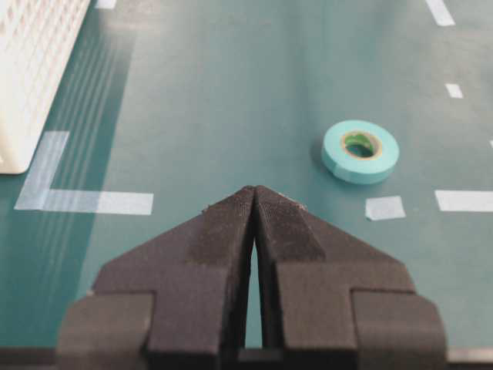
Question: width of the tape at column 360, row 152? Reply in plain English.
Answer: Best guess: 0.055 m.

